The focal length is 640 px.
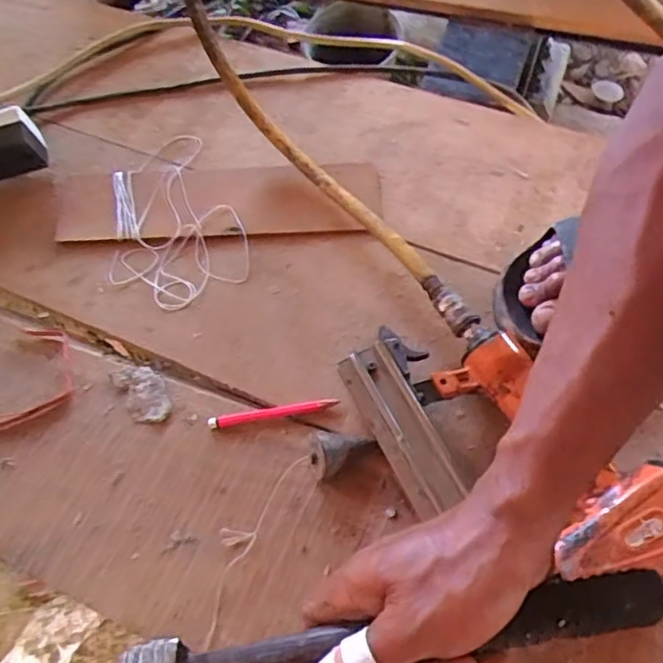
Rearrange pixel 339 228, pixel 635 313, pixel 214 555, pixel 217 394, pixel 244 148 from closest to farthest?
1. pixel 635 313
2. pixel 214 555
3. pixel 217 394
4. pixel 339 228
5. pixel 244 148

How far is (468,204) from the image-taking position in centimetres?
60.4

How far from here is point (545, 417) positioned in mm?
307

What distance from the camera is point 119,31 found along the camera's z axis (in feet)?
2.394

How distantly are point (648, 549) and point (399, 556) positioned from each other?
180 mm

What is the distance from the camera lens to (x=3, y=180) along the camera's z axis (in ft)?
2.048

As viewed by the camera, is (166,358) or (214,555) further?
(166,358)

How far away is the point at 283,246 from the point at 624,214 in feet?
1.106

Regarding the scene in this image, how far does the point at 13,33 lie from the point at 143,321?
453 mm

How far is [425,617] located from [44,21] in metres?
0.796

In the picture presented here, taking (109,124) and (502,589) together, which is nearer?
(502,589)

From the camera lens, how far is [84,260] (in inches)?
22.99

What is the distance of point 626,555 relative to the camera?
0.393 meters

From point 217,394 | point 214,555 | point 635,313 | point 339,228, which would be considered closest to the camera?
point 635,313

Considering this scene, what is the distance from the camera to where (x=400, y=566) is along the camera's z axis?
0.310 meters

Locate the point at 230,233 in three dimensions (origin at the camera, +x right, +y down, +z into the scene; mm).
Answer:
(-94, -92, 592)

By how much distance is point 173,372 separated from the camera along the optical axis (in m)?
0.528

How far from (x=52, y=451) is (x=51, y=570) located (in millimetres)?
90

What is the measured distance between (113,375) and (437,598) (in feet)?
1.109

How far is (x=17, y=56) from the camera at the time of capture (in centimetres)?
75.0

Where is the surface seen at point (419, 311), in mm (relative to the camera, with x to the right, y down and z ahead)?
(75, -17, 542)

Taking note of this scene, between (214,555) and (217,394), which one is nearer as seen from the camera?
(214,555)

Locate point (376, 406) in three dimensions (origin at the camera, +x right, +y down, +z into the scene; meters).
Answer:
(0.033, 0.055, 0.470)
